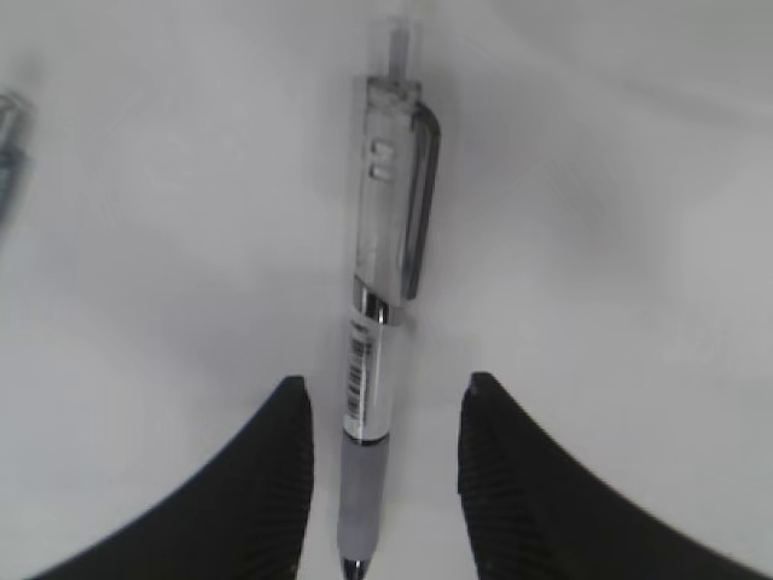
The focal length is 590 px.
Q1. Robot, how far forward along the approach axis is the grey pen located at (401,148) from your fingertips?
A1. 1.7cm.

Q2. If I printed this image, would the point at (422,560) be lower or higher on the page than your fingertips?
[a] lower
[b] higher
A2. [a]

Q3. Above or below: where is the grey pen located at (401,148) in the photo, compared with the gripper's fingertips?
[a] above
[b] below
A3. [a]

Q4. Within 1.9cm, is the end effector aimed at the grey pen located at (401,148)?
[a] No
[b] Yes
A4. [a]

